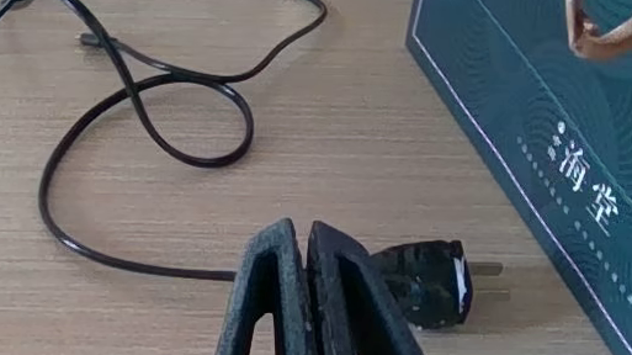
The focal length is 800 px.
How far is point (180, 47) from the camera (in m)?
0.411
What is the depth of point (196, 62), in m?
0.403
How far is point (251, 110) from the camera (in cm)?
37.5
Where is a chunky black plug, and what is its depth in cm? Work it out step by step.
Pixel: (431, 282)
Edges: (418, 241), (429, 329)
Size in the image = √((429 − 418)² + (329 − 241)²) = 89 px
Actual size ≈ 3.2 cm
Distance = focal length × actual size ÷ size in the image = 800 × 3.2 ÷ 89 = 28.8 cm
